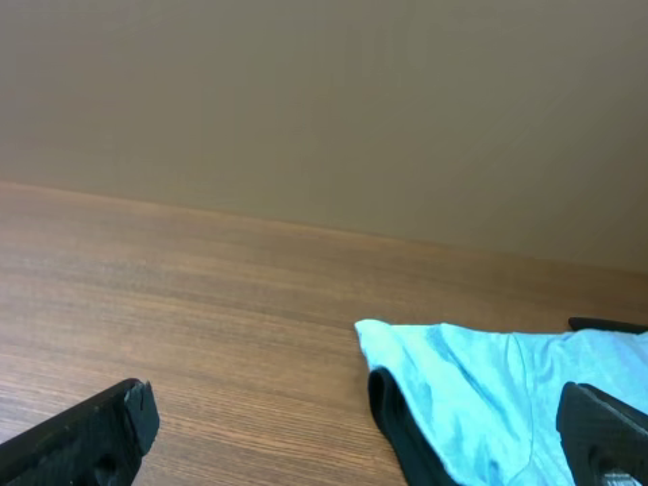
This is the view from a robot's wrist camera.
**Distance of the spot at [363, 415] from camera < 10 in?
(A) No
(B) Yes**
(A)

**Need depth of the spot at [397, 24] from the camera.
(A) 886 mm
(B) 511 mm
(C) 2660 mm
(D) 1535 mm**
(B)

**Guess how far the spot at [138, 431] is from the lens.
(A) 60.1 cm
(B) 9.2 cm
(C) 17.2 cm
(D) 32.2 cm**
(B)

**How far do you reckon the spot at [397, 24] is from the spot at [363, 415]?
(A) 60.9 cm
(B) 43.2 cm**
(B)

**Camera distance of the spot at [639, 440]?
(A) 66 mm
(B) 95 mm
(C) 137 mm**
(A)

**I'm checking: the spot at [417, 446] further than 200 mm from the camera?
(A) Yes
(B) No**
(A)

